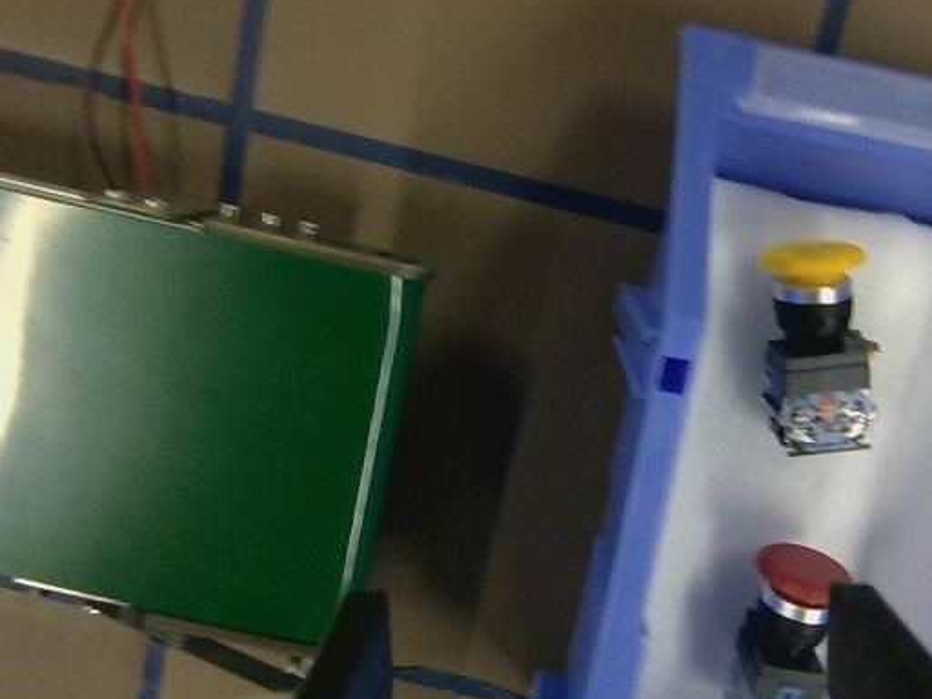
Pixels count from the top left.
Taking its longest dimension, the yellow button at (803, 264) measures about 3.8 cm.
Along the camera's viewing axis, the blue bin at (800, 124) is 30.8 cm out.
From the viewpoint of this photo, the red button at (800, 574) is 33.9 cm away.
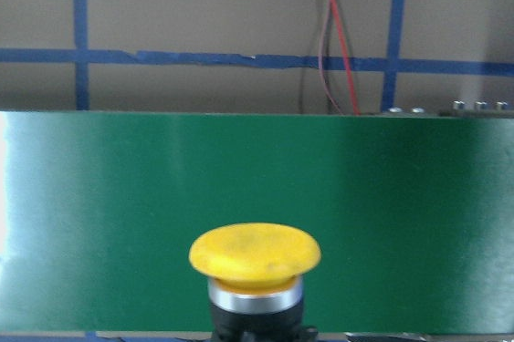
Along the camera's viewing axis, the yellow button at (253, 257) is 13.4 cm out.
